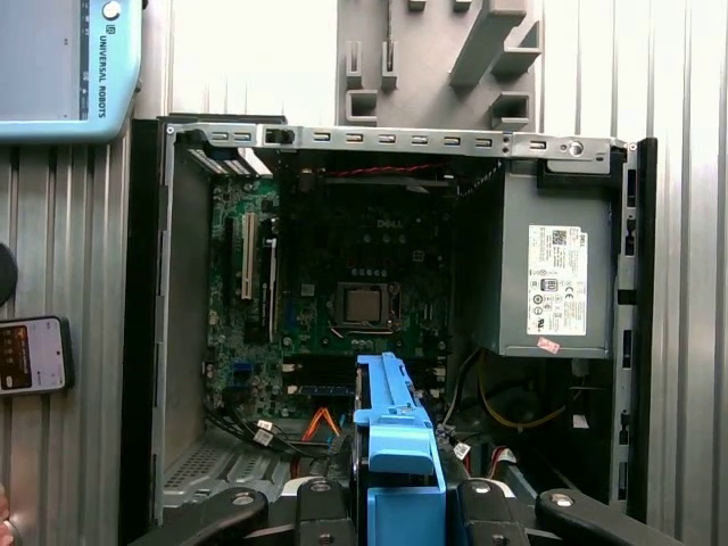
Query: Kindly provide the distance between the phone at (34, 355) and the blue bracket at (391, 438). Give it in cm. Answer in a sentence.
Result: As the crow flies, the phone at (34, 355) to the blue bracket at (391, 438) is 47.8 centimeters.
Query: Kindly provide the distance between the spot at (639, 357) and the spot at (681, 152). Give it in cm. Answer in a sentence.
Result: As the crow flies, the spot at (639, 357) to the spot at (681, 152) is 29.7 centimeters.
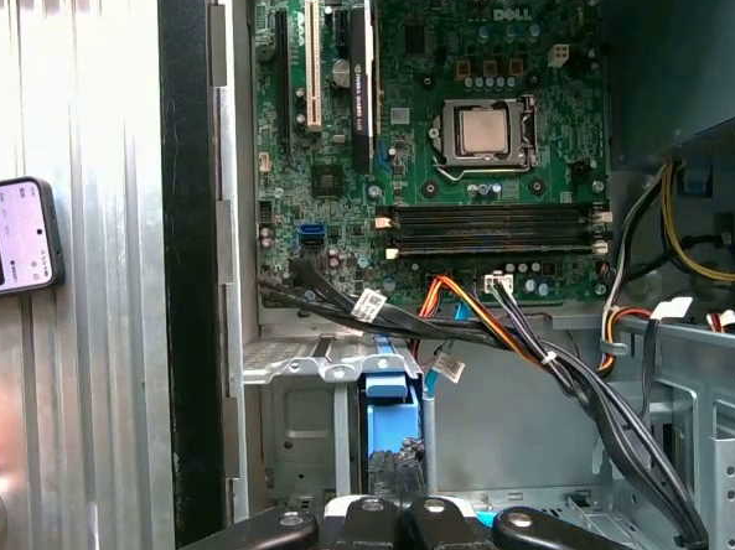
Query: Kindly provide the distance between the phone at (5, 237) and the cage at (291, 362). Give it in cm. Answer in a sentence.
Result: As the crow flies, the phone at (5, 237) to the cage at (291, 362) is 26.8 centimeters.
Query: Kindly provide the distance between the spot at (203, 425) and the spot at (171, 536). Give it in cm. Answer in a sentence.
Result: As the crow flies, the spot at (203, 425) to the spot at (171, 536) is 24.0 centimeters.
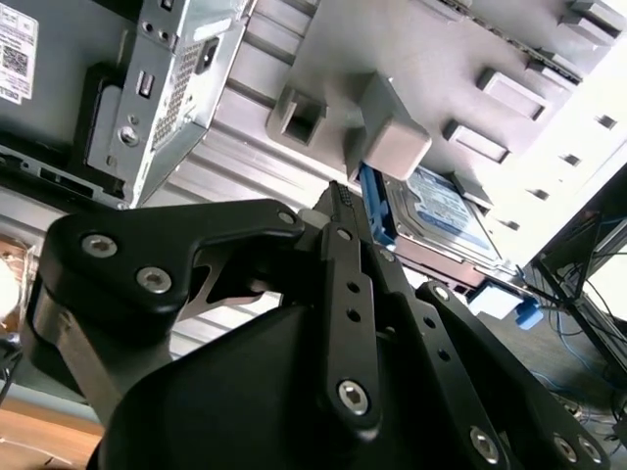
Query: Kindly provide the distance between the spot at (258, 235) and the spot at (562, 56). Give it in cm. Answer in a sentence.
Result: As the crow flies, the spot at (258, 235) to the spot at (562, 56) is 32.0 centimeters.
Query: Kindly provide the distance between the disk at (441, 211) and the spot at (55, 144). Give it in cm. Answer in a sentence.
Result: As the crow flies, the disk at (441, 211) to the spot at (55, 144) is 23.8 centimeters.
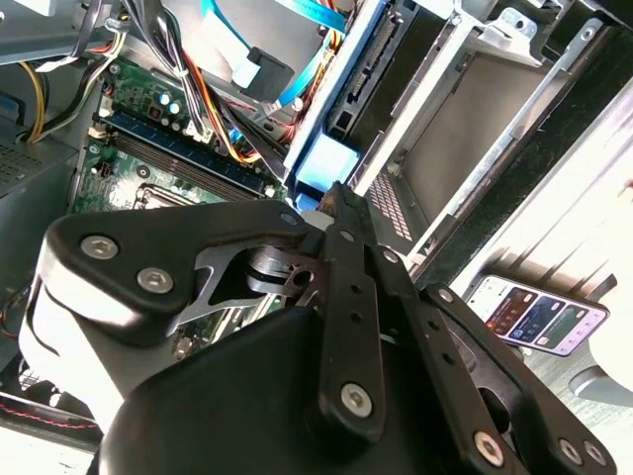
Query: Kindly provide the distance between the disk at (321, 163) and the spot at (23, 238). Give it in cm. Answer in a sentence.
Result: As the crow flies, the disk at (321, 163) to the spot at (23, 238) is 27.4 centimeters.
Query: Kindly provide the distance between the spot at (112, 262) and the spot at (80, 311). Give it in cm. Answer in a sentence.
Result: As the crow flies, the spot at (112, 262) to the spot at (80, 311) is 1.0 centimeters.
